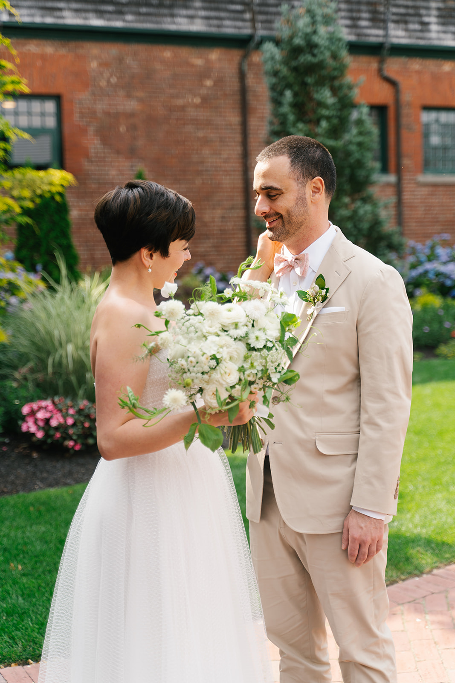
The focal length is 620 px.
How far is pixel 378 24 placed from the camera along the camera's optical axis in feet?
44.3

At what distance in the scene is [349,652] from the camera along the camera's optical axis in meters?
2.27

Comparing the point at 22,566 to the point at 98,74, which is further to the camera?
the point at 98,74

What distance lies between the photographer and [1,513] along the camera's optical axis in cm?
497

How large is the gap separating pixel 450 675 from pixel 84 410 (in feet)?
14.6

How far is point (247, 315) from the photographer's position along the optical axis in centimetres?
188

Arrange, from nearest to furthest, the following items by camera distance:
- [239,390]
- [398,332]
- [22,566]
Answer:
[239,390] → [398,332] → [22,566]

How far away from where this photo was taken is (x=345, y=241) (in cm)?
246

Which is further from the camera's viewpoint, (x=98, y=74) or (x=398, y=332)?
(x=98, y=74)

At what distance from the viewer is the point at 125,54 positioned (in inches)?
469

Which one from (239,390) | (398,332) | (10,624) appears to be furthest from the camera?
(10,624)

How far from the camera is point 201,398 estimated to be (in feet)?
6.75

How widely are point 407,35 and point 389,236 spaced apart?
519 centimetres

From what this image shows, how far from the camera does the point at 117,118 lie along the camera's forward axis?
11.9 m

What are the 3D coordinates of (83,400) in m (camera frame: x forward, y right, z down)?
(6.65, -1.55, 0.64)

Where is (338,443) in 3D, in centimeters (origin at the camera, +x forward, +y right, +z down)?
(230, 42, 38)

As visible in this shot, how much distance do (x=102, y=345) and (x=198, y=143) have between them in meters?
11.2

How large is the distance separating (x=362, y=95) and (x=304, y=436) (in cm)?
1286

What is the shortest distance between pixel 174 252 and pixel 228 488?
0.91 meters

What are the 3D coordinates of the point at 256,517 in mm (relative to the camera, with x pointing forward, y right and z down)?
(2559, 119, 732)

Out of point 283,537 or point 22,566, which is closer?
point 283,537

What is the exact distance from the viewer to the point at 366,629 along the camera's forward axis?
230cm

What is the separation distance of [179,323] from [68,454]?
4.89 m
